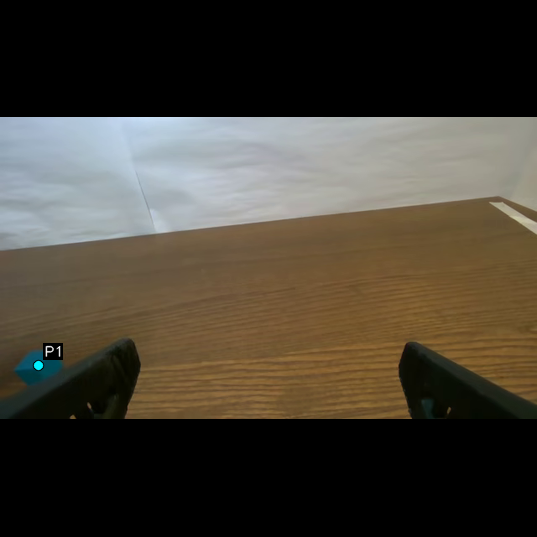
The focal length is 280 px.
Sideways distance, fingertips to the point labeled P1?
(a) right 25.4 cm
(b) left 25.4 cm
(b) left 25.4 cm
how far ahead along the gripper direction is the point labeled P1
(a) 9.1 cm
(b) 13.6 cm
(b) 13.6 cm
